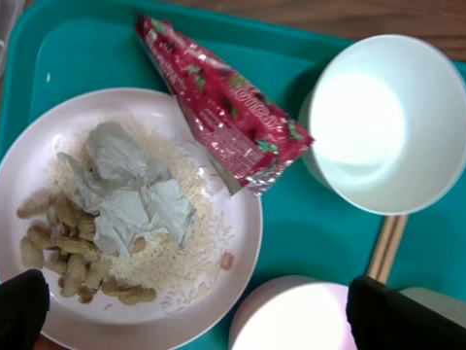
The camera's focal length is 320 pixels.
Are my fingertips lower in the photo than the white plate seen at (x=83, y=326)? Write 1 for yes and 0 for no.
0
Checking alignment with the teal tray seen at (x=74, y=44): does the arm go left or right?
left
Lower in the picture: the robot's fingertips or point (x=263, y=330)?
point (x=263, y=330)
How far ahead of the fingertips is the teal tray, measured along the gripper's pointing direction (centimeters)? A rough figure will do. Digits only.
17
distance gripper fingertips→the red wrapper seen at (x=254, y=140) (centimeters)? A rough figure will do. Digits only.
12
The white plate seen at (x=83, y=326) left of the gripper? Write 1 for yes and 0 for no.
1
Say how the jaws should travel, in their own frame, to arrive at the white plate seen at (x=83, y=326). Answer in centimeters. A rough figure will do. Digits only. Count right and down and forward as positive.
[-8, 12, 8]
